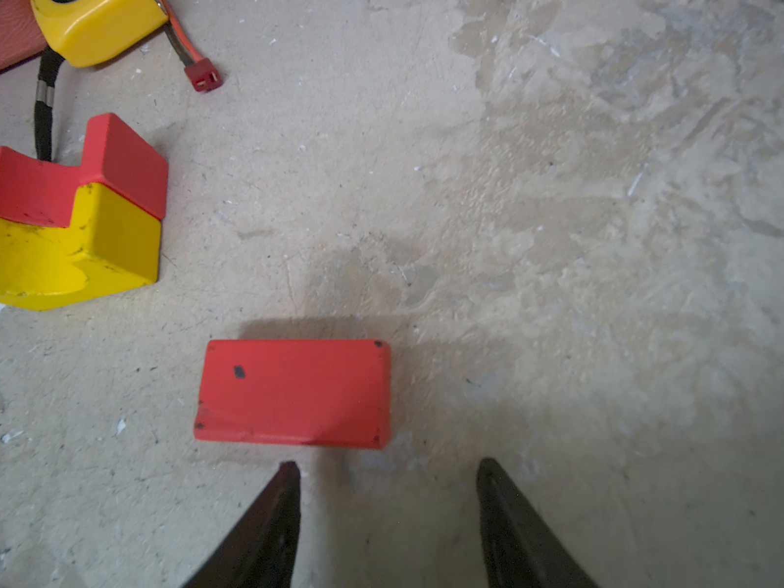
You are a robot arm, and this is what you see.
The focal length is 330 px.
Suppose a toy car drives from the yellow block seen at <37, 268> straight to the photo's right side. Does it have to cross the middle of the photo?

yes

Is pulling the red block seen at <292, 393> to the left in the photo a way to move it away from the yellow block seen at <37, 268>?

no

